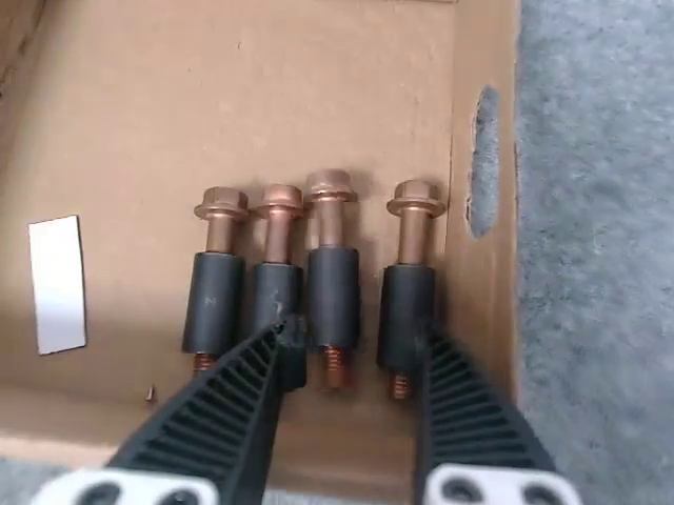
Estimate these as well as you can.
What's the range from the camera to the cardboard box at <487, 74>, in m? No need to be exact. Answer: 0.15 metres
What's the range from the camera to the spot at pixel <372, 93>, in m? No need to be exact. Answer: 0.20 metres
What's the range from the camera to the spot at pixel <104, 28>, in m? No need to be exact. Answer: 0.20 metres
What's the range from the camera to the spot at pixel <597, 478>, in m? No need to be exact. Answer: 0.16 metres
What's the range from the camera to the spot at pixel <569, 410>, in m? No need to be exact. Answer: 0.16 metres
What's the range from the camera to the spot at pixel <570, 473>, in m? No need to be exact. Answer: 0.16 metres
